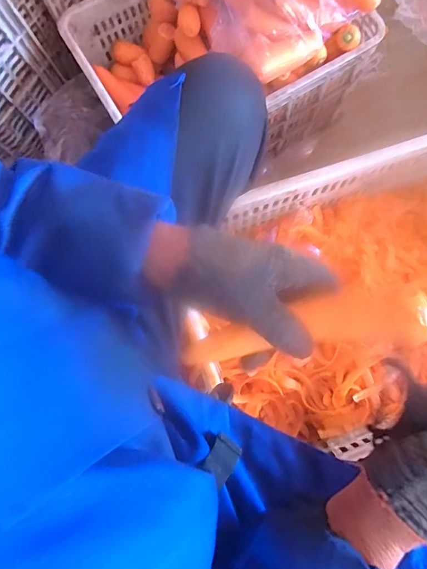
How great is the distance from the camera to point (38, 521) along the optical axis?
0.661 ft

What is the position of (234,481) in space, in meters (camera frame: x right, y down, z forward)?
(0.025, 0.187, 0.408)

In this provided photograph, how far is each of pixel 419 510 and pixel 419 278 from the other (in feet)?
1.70

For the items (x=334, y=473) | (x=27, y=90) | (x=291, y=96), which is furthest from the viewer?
(x=27, y=90)

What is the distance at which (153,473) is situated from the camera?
0.25m

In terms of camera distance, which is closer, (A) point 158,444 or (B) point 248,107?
(A) point 158,444

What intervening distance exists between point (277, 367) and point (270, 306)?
0.40 metres

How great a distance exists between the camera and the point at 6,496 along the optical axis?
0.20 meters

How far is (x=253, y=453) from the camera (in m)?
0.41

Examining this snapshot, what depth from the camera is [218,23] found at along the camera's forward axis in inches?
24.20

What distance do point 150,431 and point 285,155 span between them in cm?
75.1

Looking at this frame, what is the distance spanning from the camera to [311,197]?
0.66 meters

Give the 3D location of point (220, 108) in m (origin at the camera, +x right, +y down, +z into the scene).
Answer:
(0.010, -0.189, 0.407)

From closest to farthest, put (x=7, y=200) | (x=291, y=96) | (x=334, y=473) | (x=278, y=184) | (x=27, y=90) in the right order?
(x=7, y=200)
(x=334, y=473)
(x=278, y=184)
(x=291, y=96)
(x=27, y=90)

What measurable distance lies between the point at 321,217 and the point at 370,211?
4.37 inches

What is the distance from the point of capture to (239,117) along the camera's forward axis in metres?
0.41

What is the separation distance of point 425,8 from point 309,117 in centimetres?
54.9

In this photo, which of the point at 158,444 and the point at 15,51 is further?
the point at 15,51

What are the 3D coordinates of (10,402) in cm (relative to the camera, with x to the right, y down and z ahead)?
(-10.3, 5.9, 22.5)

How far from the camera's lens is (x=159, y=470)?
25.1cm

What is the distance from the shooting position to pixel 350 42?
648mm

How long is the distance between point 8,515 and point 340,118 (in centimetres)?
97.9

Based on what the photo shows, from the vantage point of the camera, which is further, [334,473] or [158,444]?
[334,473]
